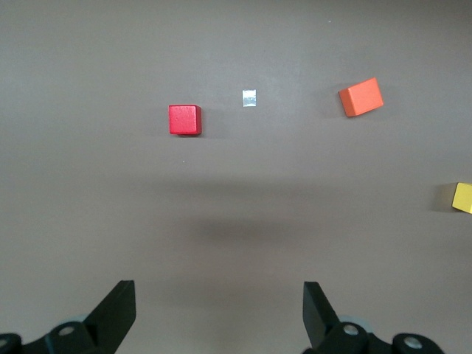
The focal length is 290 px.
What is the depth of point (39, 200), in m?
0.578
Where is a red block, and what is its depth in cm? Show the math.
Position in the image: (184, 116)
Edge pixels: (169, 119), (200, 119)
Size in the image = 200 - 169 = 31 px
Physical size ≈ 5.5 cm
Depth = focal length × physical size / size in the image = 290 × 5.5 / 31 = 51.5 cm
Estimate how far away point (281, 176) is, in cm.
55.3
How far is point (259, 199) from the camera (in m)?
0.563
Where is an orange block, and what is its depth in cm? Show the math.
Position in the image: (361, 97)
Edge pixels: (356, 84), (367, 111)
Size in the image = √((367 - 356)² + (111 - 84)²) = 29 px
Physical size ≈ 4.9 cm
Depth = focal length × physical size / size in the image = 290 × 4.9 / 29 = 49.0 cm
